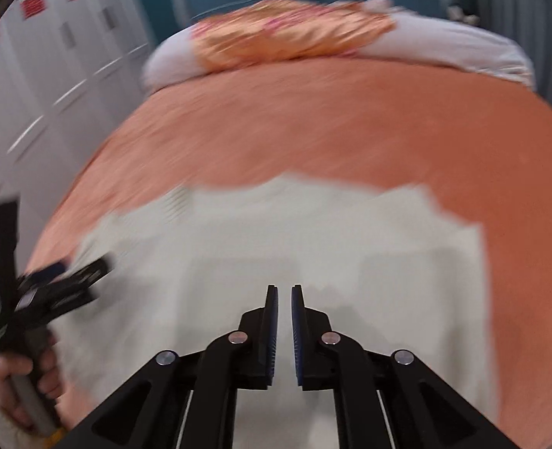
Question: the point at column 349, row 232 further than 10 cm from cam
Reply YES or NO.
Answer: YES

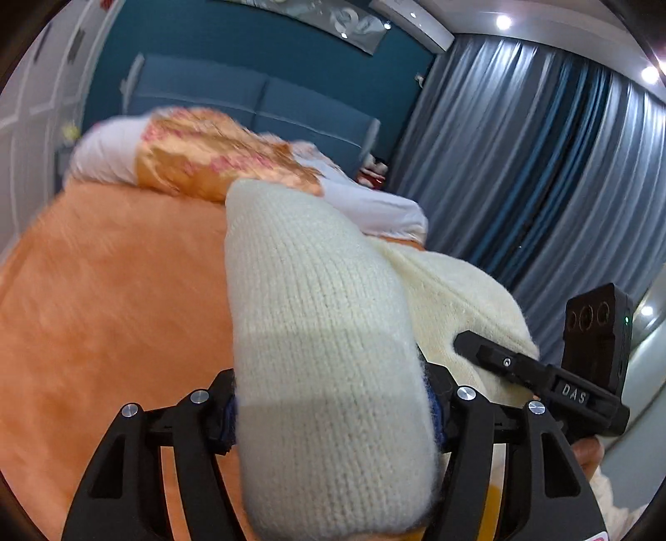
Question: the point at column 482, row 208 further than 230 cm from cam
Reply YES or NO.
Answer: NO

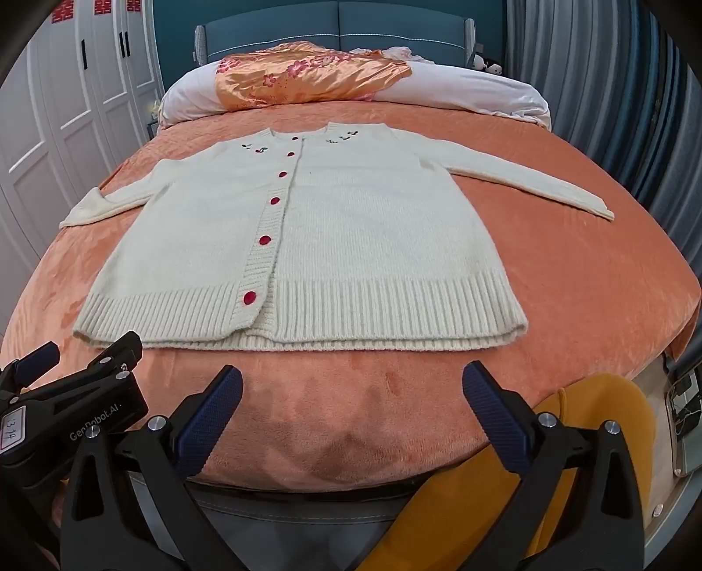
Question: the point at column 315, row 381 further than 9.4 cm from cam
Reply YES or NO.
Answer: YES

